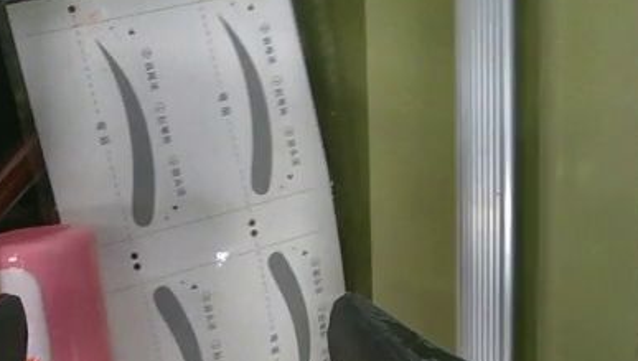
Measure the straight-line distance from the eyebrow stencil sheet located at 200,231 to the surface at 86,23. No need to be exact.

about 7 centimeters

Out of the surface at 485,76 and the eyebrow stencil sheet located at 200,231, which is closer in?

the surface at 485,76

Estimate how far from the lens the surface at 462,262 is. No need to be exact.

about 16 centimeters

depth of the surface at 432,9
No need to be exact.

about 17 centimeters

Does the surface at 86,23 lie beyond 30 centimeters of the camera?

no

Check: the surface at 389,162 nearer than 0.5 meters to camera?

yes

